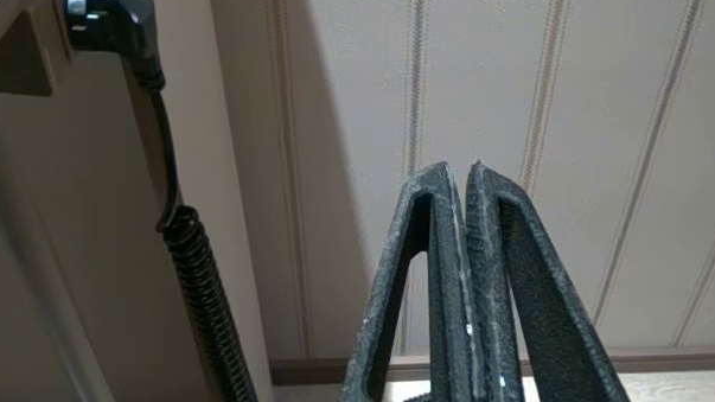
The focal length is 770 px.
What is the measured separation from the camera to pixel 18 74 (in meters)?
0.352

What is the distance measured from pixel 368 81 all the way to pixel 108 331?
1.446 feet

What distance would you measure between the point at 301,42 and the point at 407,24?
0.298 feet

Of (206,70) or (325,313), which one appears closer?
(206,70)

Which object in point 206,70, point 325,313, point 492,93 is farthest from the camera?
point 325,313

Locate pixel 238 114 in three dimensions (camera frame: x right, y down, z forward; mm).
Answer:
(-109, -81, 715)

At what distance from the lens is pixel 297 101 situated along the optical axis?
70.3 cm

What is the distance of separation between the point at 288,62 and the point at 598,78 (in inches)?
10.83

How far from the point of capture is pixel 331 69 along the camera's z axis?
2.220 feet

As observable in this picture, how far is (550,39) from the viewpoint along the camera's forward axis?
648mm

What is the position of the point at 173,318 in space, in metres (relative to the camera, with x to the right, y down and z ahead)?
(-0.207, 0.131, 0.873)

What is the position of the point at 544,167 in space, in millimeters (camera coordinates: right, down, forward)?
(187, -34, 759)

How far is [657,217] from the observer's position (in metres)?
0.810

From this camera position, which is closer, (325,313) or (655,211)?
(655,211)

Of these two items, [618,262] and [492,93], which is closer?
[492,93]

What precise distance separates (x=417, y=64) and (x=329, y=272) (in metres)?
0.309

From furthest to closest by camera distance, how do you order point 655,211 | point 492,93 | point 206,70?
point 655,211 → point 492,93 → point 206,70

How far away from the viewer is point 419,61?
26.32 inches

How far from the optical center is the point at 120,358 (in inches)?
36.68

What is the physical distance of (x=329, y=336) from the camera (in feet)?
3.236

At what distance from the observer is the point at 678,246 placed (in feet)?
2.779

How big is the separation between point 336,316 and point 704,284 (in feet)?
1.474

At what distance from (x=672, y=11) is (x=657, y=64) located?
5.4cm
